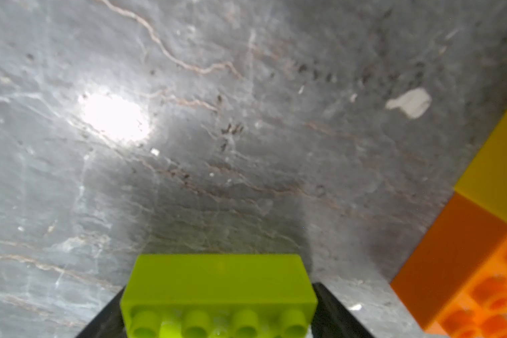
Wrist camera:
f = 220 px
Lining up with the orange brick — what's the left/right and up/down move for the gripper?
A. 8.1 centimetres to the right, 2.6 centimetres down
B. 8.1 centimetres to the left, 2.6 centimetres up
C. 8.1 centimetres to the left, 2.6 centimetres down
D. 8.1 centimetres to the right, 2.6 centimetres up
D.
